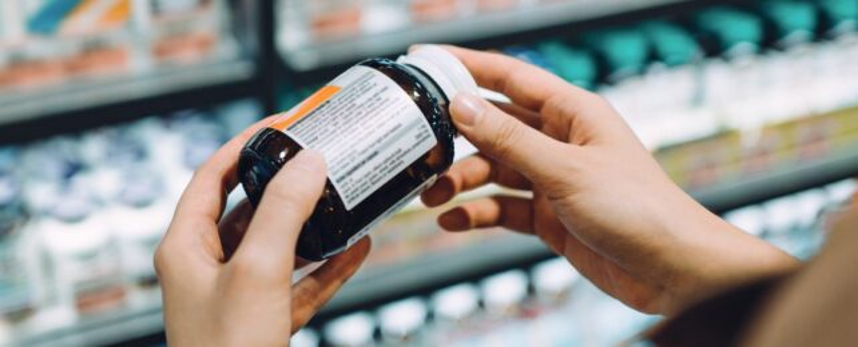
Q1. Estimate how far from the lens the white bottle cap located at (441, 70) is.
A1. Roughly 0.694 m.

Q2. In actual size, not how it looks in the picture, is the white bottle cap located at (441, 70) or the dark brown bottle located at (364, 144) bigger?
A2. That would be the dark brown bottle.

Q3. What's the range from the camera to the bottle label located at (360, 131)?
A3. About 0.650 m.

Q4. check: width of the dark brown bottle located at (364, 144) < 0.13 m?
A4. yes

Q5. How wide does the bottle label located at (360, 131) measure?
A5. About 0.064 m.

